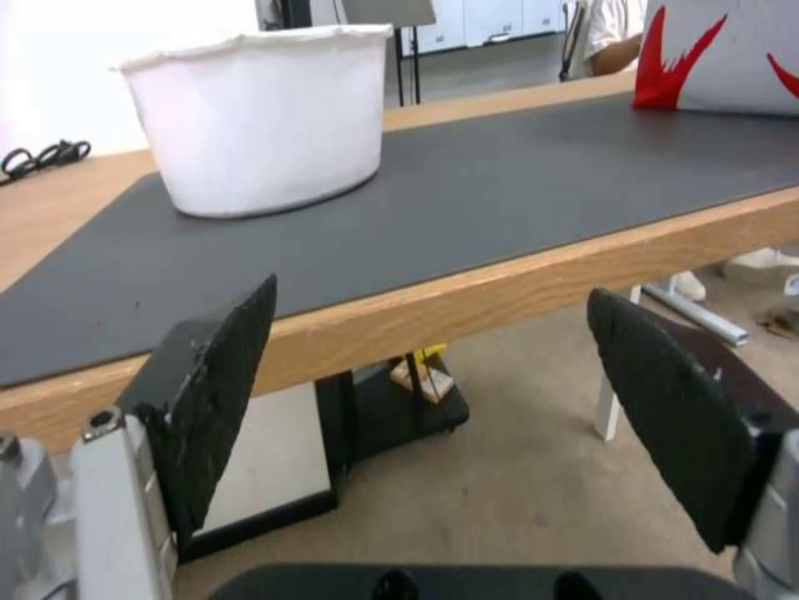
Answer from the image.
Tell me the distance from the viewpoint to the white bowl at pixel [262, 122].
(1) 0.134 metres (2) 0.063 metres (3) 0.285 metres (4) 0.030 metres
3
The white bowl at pixel [262, 122] — how long is it?
(1) 0.186 metres (2) 0.018 metres (3) 0.039 metres (4) 0.085 metres
1
